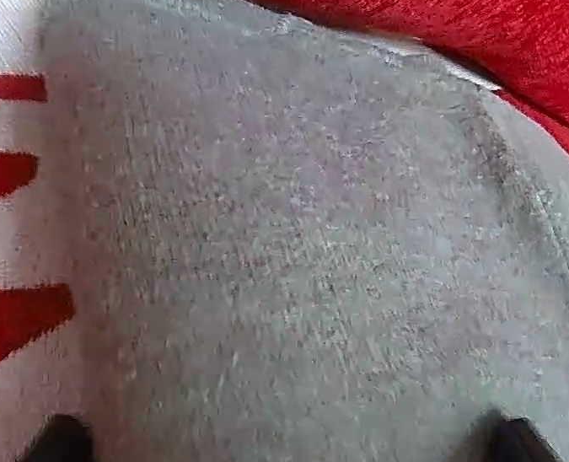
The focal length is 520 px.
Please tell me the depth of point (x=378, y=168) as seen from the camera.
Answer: 5.8 in, roughly.
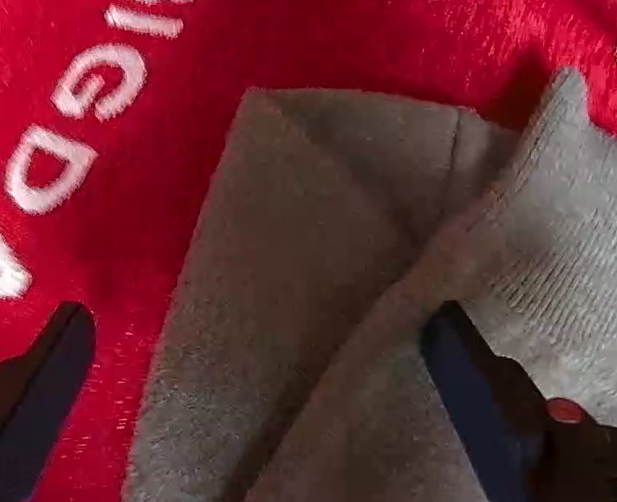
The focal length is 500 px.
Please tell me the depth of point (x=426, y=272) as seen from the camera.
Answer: 4.7 in, roughly.
